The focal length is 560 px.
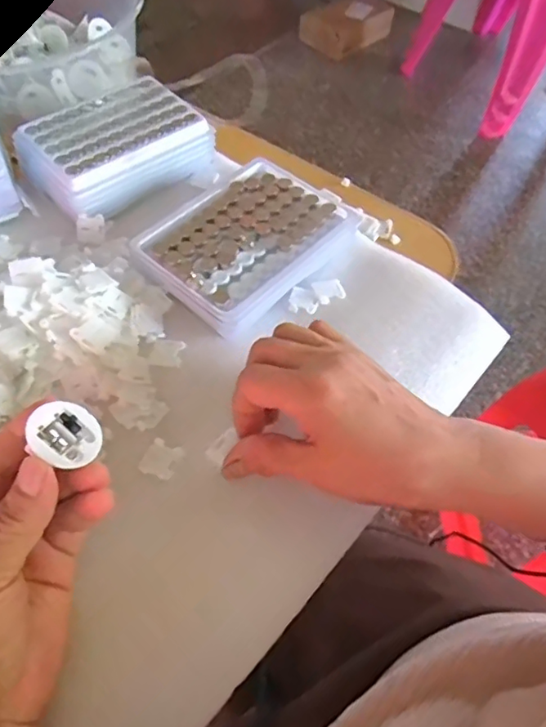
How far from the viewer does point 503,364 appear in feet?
4.088

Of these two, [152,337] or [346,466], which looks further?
[152,337]

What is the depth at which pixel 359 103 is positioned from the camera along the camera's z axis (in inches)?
74.59

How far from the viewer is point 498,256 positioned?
4.778 feet

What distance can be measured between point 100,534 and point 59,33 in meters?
0.508

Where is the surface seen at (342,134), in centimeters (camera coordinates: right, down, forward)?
(22.5, -74.8, 181.7)

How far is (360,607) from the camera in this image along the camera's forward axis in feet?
1.434

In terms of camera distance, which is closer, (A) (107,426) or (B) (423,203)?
(A) (107,426)

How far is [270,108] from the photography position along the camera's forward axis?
6.116ft

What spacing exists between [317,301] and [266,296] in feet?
0.127

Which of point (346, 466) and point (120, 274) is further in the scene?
point (120, 274)

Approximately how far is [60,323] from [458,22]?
2503 mm

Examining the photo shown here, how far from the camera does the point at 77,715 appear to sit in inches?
9.81

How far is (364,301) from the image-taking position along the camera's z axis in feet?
1.256

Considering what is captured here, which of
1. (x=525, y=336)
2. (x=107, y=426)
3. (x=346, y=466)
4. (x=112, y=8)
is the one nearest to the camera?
(x=346, y=466)

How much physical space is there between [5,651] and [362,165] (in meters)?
1.736

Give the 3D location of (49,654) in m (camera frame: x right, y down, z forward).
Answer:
(-0.097, 0.127, 0.242)

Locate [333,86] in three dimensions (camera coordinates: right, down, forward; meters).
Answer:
(0.208, -0.958, 1.928)

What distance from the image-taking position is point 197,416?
0.333 meters

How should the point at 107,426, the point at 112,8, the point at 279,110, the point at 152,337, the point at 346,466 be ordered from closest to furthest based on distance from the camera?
the point at 346,466
the point at 107,426
the point at 152,337
the point at 112,8
the point at 279,110

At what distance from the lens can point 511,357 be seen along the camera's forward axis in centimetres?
125.3

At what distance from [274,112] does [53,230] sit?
1623 mm

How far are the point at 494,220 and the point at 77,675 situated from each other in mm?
1554
